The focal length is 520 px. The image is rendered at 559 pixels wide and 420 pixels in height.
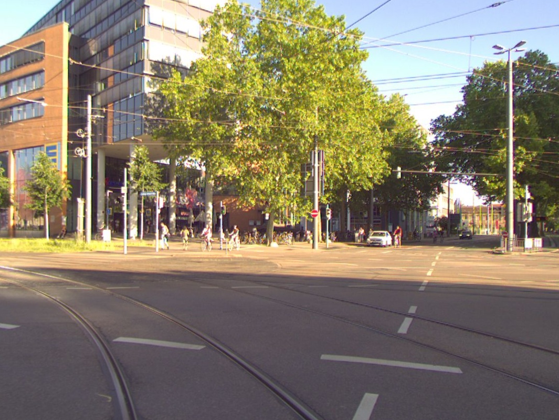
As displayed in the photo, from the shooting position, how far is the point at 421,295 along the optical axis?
12056 mm

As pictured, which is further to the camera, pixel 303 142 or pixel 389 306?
pixel 303 142

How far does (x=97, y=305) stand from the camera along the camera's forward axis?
9.15 metres

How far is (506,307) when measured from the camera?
34.8 ft

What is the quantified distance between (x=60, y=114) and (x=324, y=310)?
177 ft

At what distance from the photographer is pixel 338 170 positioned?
51867 millimetres

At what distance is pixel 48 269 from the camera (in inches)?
623

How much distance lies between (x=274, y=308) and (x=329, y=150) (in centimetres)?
3862

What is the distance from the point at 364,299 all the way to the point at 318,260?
439 inches

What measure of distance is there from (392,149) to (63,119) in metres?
36.3

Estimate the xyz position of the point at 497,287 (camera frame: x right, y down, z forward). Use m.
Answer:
(5.48, 1.92, 14.06)

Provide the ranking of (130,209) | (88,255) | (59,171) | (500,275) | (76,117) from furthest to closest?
1. (76,117)
2. (59,171)
3. (130,209)
4. (88,255)
5. (500,275)

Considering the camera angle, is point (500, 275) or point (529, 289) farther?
point (500, 275)

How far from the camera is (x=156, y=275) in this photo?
48.4 ft

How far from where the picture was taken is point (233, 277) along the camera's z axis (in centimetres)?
1486

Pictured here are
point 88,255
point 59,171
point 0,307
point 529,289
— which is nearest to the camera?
point 0,307

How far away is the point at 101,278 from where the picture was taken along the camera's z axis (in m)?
13.6

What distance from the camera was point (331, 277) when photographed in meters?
15.8

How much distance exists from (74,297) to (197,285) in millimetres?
3179

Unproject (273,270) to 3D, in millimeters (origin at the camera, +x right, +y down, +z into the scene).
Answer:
(-242, 1920, 17286)

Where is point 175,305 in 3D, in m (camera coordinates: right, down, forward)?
(-1.91, 1.68, 9.35)

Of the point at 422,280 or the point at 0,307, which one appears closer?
the point at 0,307

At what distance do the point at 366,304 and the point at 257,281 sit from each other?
4.13 m
